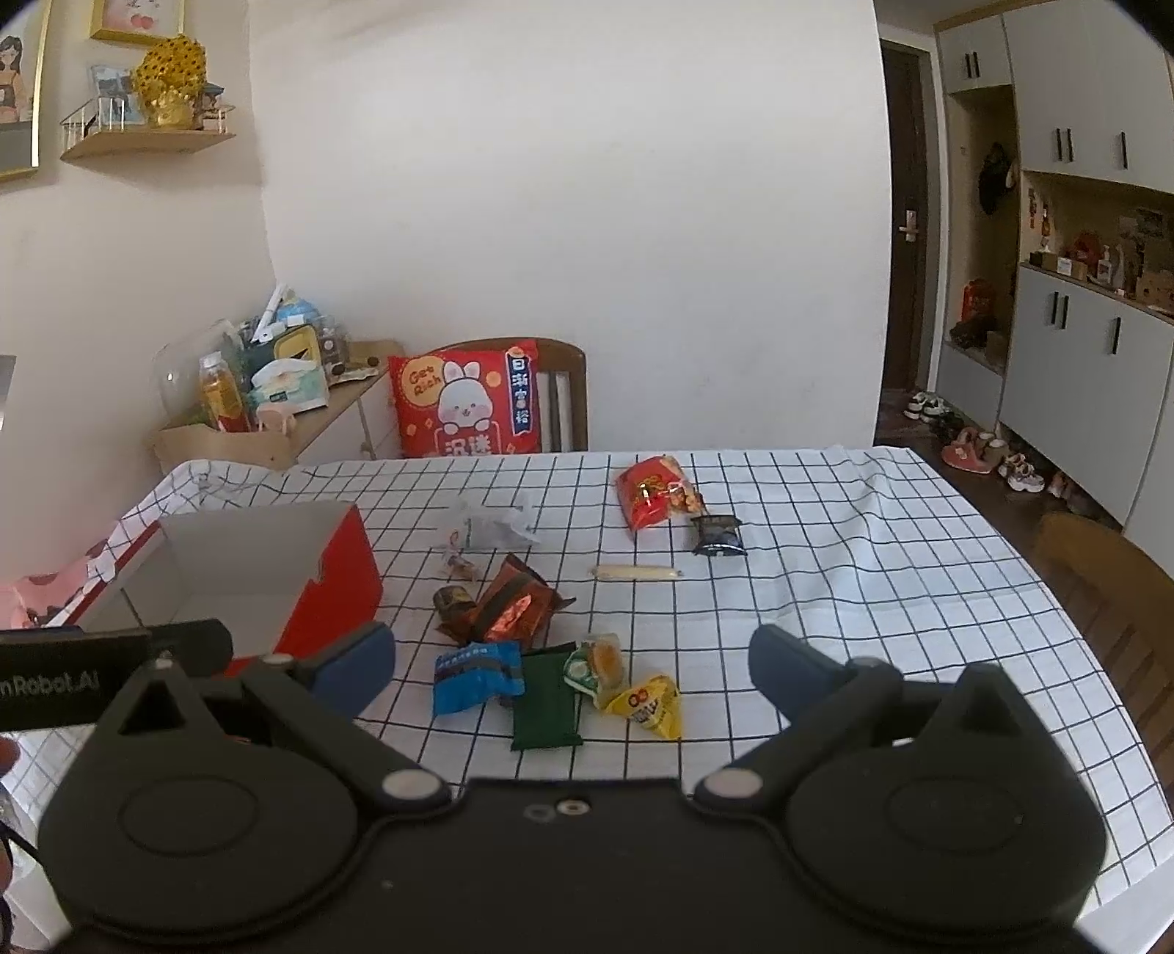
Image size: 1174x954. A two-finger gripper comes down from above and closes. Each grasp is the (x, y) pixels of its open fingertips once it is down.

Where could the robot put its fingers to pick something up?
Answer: [[685, 541], [754, 546]]

